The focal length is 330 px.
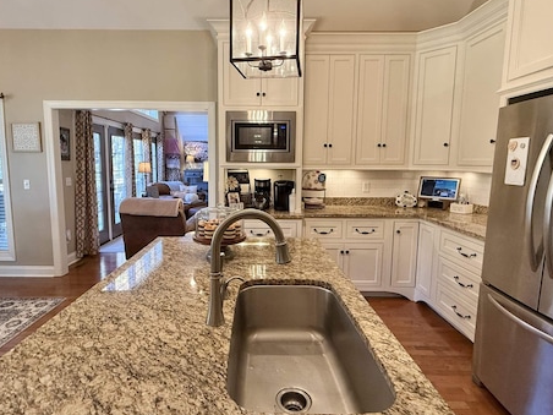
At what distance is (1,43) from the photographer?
3.40 m

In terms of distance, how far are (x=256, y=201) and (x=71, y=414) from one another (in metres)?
2.86

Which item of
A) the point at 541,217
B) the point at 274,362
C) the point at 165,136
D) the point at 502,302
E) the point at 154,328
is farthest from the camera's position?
the point at 165,136

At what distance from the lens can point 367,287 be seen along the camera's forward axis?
345 cm

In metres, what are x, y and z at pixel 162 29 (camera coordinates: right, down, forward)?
(-1.28, -1.97, 3.46)

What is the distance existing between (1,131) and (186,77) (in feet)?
7.34

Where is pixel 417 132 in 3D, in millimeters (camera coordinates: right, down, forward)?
(1437, -775, 3425)

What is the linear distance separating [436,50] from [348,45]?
0.84 m

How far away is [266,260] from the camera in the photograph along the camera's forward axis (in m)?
1.60

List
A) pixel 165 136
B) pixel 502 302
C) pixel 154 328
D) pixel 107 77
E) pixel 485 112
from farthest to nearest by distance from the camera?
1. pixel 165 136
2. pixel 107 77
3. pixel 485 112
4. pixel 502 302
5. pixel 154 328

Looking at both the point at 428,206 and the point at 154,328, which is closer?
the point at 154,328

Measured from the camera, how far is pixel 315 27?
338cm

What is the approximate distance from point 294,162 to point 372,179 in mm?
1075

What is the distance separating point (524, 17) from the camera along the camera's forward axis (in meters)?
1.90

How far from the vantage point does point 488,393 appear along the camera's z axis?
2160mm

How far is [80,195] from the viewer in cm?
450

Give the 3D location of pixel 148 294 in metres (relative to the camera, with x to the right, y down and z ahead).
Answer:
(-0.48, 0.32, 1.20)

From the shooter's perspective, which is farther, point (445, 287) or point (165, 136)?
point (165, 136)

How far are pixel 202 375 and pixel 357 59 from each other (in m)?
3.38

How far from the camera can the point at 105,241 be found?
18.4 feet

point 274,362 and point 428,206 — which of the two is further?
point 428,206

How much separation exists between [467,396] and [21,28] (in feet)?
17.3

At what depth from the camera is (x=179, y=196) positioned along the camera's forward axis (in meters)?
7.33
